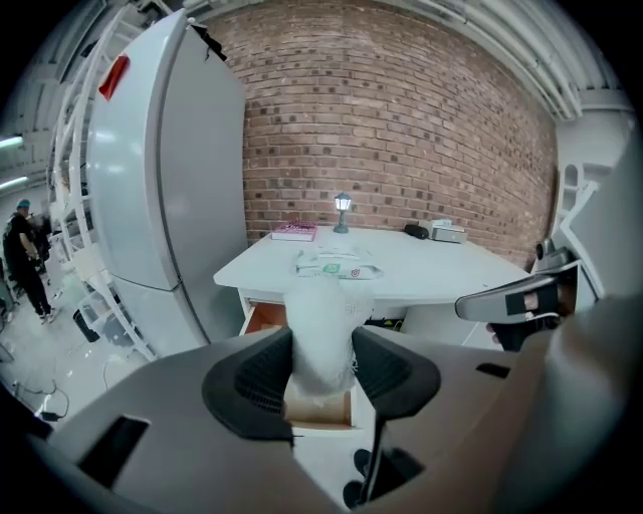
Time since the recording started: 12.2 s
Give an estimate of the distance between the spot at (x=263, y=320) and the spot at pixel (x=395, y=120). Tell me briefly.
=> About 44.2 inches, straight-line.
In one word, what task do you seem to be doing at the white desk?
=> Tidying
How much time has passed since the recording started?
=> 12.2 seconds have passed since the recording started.
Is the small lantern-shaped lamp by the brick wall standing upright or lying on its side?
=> The small lantern-shaped lamp is standing upright.
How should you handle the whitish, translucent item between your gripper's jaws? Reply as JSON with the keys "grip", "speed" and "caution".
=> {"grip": "gentle but secure", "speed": "slow", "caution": "avoid squeezing hard or snagging it on the furniture"}
